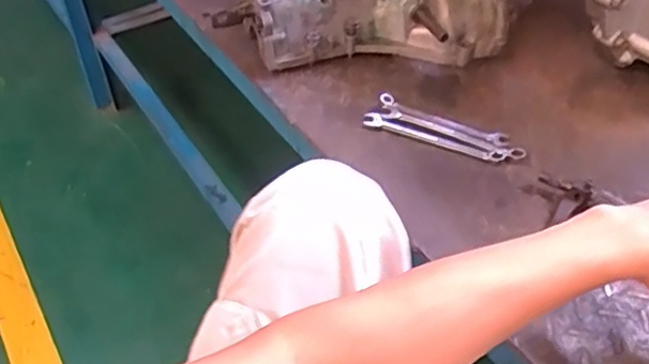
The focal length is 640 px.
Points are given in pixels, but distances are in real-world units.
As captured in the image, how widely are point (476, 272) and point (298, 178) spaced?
0.185 m

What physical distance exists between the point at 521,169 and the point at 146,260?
95.0cm

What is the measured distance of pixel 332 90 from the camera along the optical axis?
0.783m

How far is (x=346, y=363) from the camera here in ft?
1.148

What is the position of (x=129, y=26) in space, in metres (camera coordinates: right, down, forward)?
(-0.537, -0.428, 1.766)

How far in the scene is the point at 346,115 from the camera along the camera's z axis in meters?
0.746

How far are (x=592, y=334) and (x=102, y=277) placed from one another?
3.737 ft

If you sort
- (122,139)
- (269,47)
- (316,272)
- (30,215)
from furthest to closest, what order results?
(122,139) → (30,215) → (269,47) → (316,272)

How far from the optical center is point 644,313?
1.821 feet

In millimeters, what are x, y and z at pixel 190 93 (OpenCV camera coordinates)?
(-390, -257, 1868)

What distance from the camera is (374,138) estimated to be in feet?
2.365

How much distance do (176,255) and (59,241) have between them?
0.314m

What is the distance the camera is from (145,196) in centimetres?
153.7

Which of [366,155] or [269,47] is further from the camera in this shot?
[269,47]

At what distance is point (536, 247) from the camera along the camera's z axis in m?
0.417

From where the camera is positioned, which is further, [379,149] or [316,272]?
[379,149]

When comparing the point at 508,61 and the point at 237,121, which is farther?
the point at 237,121

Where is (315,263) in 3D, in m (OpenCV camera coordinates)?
(-0.007, 0.060, 0.473)

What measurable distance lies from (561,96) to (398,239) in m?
0.388

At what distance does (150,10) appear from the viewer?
68.11 inches

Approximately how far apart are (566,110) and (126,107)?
134.7 centimetres

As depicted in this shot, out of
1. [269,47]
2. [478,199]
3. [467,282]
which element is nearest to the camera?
[467,282]

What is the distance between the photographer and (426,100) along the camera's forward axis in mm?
780
